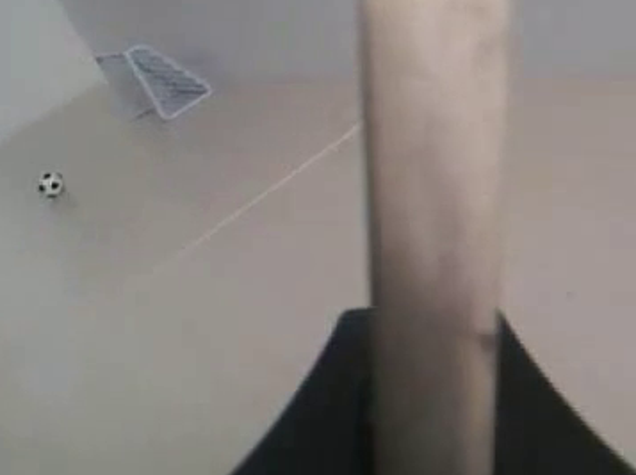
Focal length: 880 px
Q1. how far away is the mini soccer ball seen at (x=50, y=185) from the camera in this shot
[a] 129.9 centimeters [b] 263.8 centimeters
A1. [a]

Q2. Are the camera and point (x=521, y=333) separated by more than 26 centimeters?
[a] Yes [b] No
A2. [a]

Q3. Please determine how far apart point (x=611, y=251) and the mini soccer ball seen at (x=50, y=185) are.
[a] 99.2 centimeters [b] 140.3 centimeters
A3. [a]

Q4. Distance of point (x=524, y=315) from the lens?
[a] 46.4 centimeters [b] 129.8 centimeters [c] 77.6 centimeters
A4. [a]

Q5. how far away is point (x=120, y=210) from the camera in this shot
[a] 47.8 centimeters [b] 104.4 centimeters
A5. [b]

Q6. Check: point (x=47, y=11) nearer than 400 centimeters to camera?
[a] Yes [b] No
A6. [a]

